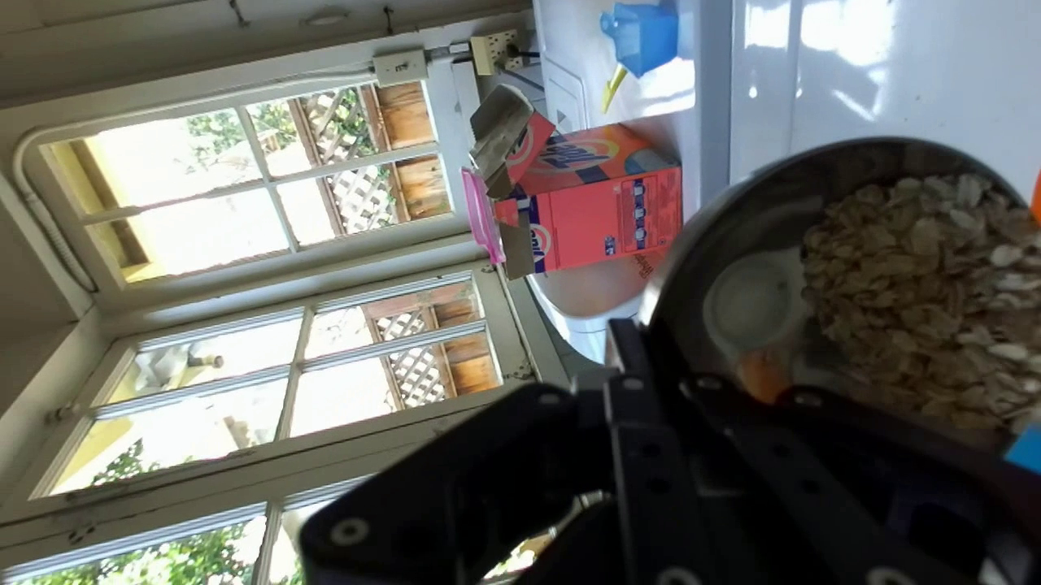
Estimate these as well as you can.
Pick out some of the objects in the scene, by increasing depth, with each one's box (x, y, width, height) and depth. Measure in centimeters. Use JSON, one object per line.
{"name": "orange object", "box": [738, 348, 53, 57], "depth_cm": 19.7}
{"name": "blue object", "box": [600, 3, 78, 74], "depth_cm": 61.2}
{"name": "pink detergent box", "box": [472, 86, 210, 193], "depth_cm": 67.4}
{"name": "pink plastic object", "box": [462, 168, 44, 96], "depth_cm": 72.3}
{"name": "white power outlet", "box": [373, 50, 56, 37], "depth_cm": 136.7}
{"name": "white power outlet", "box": [470, 29, 54, 47], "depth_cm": 139.5}

